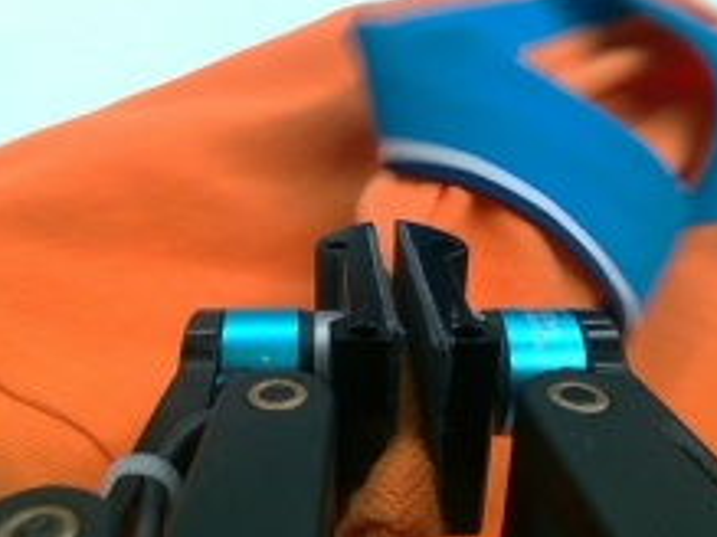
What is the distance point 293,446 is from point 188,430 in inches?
0.62

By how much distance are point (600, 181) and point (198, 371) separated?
0.122 m

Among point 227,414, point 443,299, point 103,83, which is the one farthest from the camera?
point 103,83

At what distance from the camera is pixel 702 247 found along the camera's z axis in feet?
0.821

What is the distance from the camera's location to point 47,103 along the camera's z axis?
0.740ft

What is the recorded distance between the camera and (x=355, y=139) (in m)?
0.201

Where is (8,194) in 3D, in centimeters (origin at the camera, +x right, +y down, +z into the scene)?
(-8.1, -1.7, 16.0)

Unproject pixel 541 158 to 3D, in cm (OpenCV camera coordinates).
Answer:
(4.2, -2.5, 16.8)

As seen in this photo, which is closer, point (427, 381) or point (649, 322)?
point (427, 381)

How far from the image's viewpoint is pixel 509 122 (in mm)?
169

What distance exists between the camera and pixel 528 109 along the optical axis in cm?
17.2

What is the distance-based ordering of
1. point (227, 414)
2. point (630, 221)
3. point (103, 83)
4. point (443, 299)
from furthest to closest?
point (103, 83) > point (630, 221) > point (443, 299) > point (227, 414)

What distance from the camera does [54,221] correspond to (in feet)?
0.535

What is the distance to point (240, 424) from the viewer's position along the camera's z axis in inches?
2.73

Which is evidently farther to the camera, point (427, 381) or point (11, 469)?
point (11, 469)

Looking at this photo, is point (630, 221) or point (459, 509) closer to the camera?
point (459, 509)

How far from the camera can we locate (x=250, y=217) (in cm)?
18.5

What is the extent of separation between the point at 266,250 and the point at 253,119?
0.040 m

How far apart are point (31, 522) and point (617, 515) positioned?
0.158 ft

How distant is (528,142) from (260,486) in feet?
0.418

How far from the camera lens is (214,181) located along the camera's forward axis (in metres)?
0.185

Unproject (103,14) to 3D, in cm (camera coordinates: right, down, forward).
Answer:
(-10.0, -9.9, 27.4)

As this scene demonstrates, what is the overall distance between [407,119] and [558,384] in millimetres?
99
